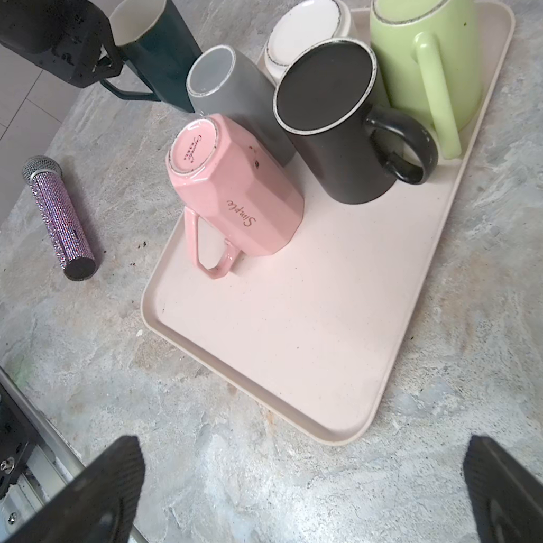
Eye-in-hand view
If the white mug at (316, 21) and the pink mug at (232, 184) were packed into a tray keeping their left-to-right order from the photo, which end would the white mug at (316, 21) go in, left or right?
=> Right.
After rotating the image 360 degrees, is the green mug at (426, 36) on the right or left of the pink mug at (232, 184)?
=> Right.
